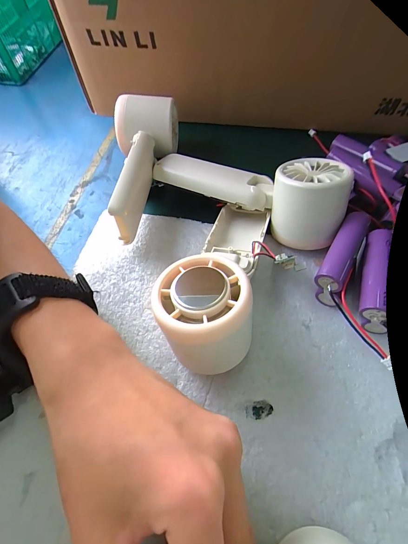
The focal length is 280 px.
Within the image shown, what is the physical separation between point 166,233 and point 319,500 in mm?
210

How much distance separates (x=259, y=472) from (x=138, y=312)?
12.8 centimetres

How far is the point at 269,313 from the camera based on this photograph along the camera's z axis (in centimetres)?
20.5

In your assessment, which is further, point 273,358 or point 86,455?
point 273,358

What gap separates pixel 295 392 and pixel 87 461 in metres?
0.126

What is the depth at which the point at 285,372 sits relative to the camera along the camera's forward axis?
0.187 meters

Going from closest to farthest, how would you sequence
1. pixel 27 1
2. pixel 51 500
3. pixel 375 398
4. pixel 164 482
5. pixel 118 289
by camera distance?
1. pixel 164 482
2. pixel 51 500
3. pixel 375 398
4. pixel 118 289
5. pixel 27 1

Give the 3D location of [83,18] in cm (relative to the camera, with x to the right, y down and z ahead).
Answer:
(-10.9, -23.0, 25.5)

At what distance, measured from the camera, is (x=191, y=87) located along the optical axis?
1.484 feet

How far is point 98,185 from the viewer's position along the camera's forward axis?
127.6 centimetres

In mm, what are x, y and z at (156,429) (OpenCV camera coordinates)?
(-20, 66, 117)

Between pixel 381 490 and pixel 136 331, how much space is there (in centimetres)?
17.4

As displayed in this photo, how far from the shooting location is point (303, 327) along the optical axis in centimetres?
20.2

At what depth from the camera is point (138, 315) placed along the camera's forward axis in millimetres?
212

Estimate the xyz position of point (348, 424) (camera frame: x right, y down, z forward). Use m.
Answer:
(0.088, 0.093, 0.172)

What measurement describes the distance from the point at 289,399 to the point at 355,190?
7.51 inches

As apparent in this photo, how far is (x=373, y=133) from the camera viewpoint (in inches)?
12.13

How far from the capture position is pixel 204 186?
24.0 centimetres

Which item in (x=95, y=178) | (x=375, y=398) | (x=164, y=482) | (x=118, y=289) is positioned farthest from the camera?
(x=95, y=178)

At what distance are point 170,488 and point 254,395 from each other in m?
0.092

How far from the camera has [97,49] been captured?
10.89 inches

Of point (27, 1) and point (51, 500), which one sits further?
point (27, 1)

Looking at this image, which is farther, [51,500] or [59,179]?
[59,179]
